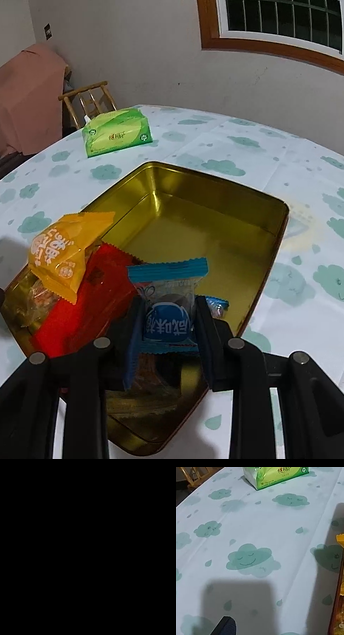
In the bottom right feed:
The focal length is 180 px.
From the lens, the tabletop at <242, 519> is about 0.318 m away.
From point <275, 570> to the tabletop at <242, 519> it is 0.133 m.
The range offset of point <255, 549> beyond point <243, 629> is 0.074 m.
